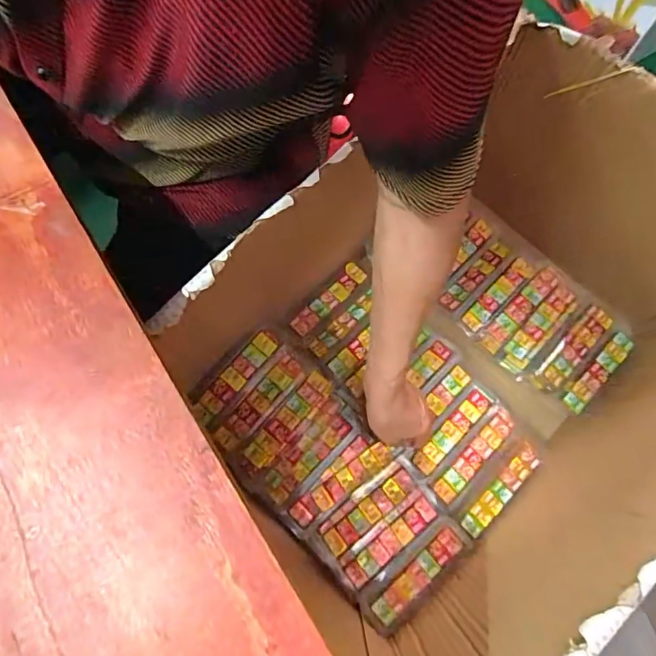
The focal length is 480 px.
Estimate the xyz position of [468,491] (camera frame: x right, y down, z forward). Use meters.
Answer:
(0.164, 0.185, 0.566)

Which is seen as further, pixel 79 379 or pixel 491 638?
pixel 491 638

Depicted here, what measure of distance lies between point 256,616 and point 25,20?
0.33 m

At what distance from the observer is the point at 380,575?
549 millimetres

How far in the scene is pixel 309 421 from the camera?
54.9 cm

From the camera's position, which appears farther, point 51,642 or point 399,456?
point 399,456

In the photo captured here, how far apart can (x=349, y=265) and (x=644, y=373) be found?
0.37 metres

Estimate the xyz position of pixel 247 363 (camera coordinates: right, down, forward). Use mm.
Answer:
(-89, 37, 549)

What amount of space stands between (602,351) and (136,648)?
579 mm

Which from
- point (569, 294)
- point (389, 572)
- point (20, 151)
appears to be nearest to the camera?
point (20, 151)

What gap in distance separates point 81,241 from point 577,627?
0.40 m

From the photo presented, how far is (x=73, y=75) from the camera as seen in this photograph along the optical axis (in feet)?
0.91

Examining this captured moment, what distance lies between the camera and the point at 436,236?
0.35 metres

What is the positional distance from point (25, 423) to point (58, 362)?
3.7cm

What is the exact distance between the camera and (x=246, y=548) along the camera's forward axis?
267mm

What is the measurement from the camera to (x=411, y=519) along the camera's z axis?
0.56 metres

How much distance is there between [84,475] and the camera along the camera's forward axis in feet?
0.90

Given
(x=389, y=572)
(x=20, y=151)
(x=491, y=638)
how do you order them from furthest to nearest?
(x=389, y=572) > (x=491, y=638) > (x=20, y=151)

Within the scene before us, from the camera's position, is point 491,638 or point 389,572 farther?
point 389,572

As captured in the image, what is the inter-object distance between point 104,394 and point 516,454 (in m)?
0.47

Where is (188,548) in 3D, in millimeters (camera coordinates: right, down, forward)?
(-73, 116, 268)

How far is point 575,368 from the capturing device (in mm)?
597

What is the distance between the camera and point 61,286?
0.993 feet
